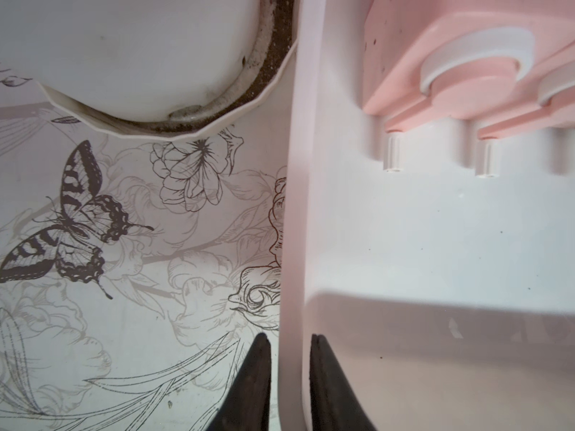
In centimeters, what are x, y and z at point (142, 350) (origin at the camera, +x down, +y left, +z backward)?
(7.5, 8.6, -14.6)

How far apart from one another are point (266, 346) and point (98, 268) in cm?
12.0

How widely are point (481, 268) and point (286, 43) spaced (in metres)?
0.17

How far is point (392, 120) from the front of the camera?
0.419 ft

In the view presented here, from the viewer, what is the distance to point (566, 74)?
8.6 centimetres

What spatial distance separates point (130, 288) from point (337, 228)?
0.415 feet

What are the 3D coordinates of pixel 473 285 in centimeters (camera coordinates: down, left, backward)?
(3.9, -11.0, -14.2)

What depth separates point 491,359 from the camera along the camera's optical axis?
144 millimetres

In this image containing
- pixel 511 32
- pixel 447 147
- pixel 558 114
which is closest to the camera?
pixel 511 32

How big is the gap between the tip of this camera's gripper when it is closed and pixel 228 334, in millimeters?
66

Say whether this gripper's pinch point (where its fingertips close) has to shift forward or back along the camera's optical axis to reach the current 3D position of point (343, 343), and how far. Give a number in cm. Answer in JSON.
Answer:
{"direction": "forward", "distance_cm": 4.6}

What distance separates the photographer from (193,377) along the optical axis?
0.481 feet

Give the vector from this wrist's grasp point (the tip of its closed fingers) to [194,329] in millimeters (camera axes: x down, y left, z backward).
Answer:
(15, 57, -51)

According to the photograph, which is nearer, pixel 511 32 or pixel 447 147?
pixel 511 32

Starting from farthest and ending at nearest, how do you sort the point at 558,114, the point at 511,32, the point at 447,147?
the point at 447,147, the point at 558,114, the point at 511,32

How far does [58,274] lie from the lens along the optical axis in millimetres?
145

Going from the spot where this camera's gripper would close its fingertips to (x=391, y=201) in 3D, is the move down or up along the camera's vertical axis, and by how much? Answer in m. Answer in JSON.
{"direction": "up", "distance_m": 0.056}

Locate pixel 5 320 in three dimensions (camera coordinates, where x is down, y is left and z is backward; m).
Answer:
(0.057, 0.164, -0.143)

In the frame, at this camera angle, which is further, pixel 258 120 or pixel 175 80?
pixel 258 120

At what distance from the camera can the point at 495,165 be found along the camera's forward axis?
13.2 centimetres

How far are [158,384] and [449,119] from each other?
0.729 ft

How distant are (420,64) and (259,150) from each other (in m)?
0.09

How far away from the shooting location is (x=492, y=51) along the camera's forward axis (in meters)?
0.08

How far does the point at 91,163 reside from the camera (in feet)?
0.48

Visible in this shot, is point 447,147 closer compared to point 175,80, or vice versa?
point 175,80

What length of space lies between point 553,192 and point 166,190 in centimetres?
23.0

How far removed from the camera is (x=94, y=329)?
0.477 feet
